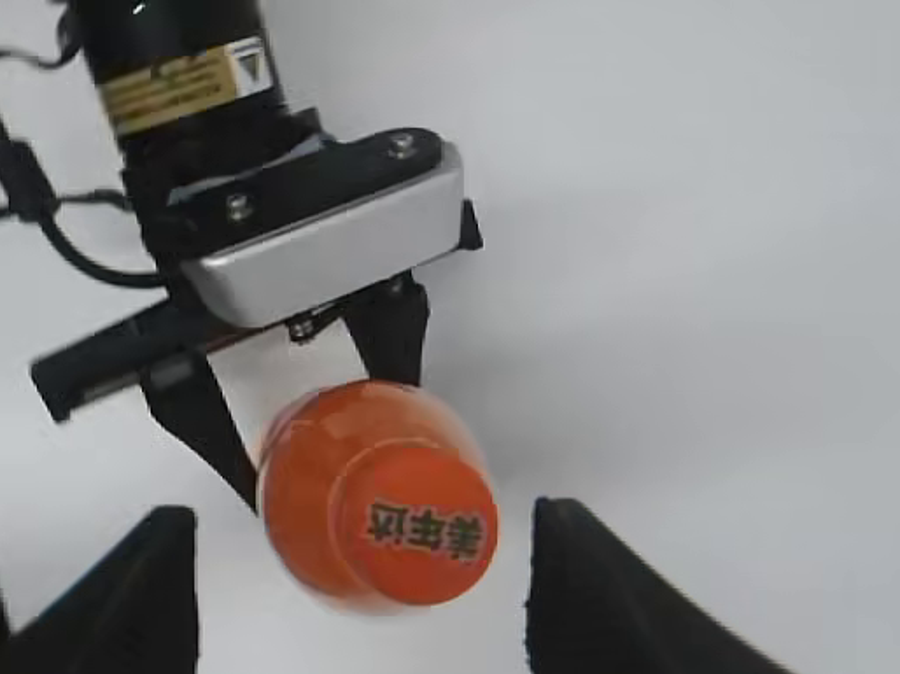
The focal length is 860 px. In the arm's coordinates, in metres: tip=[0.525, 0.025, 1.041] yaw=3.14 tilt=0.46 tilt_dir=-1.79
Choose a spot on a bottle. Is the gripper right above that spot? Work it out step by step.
Bottle: pixel (377, 506)
Going straight down, the gripper lands at: (345, 530)
Offset right in the image: about 0.005 m
Offset up in the image: about 0.004 m
Image right, in the arm's axes = (cos(yaw), sin(yaw)) = (cos(3.14), sin(3.14)) = (-1.000, 0.002)
Image up, in the arm's axes = (-sin(yaw), cos(yaw)) = (-0.002, -1.000)
Move = offset right * image right + offset up * image up = 0.005 * (-1.000, 0.002) + 0.004 * (-0.002, -1.000) = (-0.005, -0.004) m
New position = tip + move = (0.525, 0.025) + (-0.005, -0.004) = (0.520, 0.021) m
Distance to move = sqrt((-0.005)^2 + (-0.004)^2) = 0.006 m
Lined up (within 0.02 m)? 0.006 < 0.02, so yes
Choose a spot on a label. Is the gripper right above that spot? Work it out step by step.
Label: pixel (177, 88)
Going straight down, the gripper lands at: (345, 530)
Offset right in the image: about -0.039 m
Offset up in the image: about 0.115 m
Image right, in the arm's axes = (cos(yaw), sin(yaw)) = (cos(3.14), sin(3.14)) = (-1.000, 0.002)
Image up, in the arm's axes = (-sin(yaw), cos(yaw)) = (-0.002, -1.000)
Move = offset right * image right + offset up * image up = -0.039 * (-1.000, 0.002) + 0.115 * (-0.002, -1.000) = (0.039, -0.115) m
New position = tip + move = (0.525, 0.025) + (0.039, -0.115) = (0.564, -0.090) m
Distance to move = sqrt(0.039^2 + (-0.115)^2) = 0.121 m
Lined up (within 0.02 m)? 0.121 >= 0.02, so no
